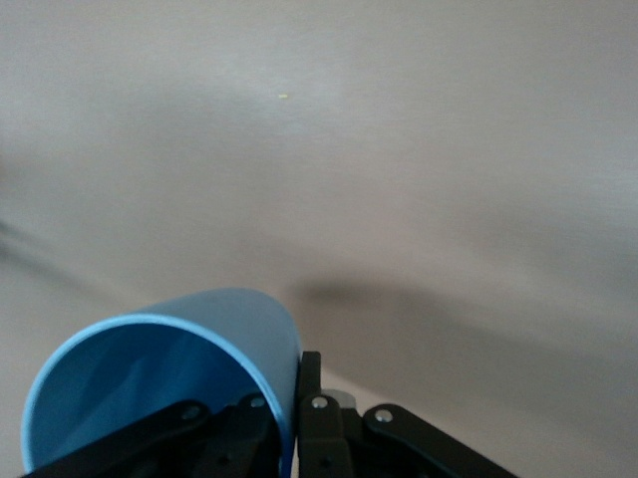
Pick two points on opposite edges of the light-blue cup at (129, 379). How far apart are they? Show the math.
Real size ≈ 7.8 cm
Edges: (36, 378), (295, 383)
Size in pixels = sqrt((295 - 36)^2 + (383 - 378)^2) = 259 px
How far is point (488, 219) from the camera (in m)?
0.21
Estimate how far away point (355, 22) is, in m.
0.21
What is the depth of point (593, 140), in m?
0.19
